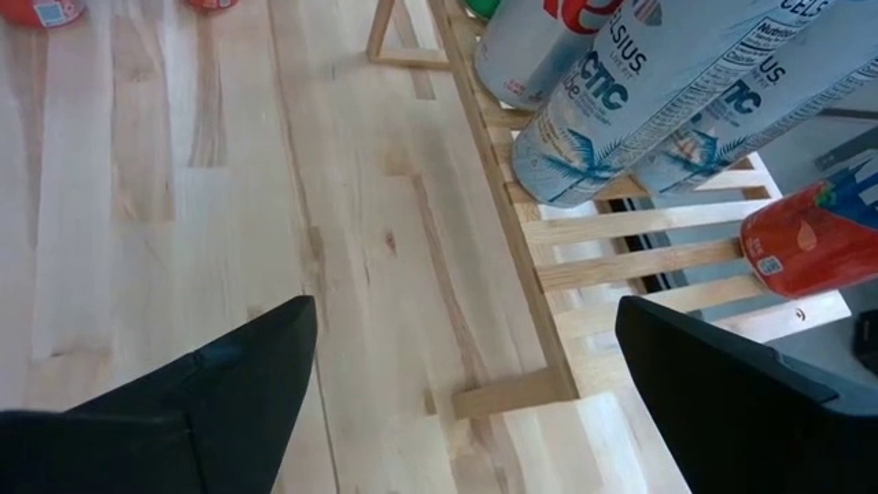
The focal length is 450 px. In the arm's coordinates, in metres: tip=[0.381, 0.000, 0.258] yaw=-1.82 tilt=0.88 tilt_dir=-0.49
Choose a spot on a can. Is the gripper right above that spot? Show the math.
Can: pixel (678, 47)
Where the gripper would land: (352, 424)
Gap right in the picture: about 0.075 m
Gap up in the picture: about 0.105 m
Picture right, in the arm's axes = (cos(yaw), sin(yaw)) = (cos(-1.82), sin(-1.82)) = (-0.247, -0.969)
Picture up, in the arm's axes = (-sin(yaw), cos(yaw)) = (0.969, -0.247)
Move = gap right * picture right + gap up * picture up = 0.075 * (-0.247, -0.969) + 0.105 * (0.969, -0.247) = (0.083, -0.099) m
Goal = tip + move = (0.381, 0.000) + (0.083, -0.099) = (0.464, -0.099) m
Distance to move = sqrt(0.083^2 + (-0.099)^2) = 0.129 m
Lined up (within 0.02 m)? 0.129 >= 0.02, so no
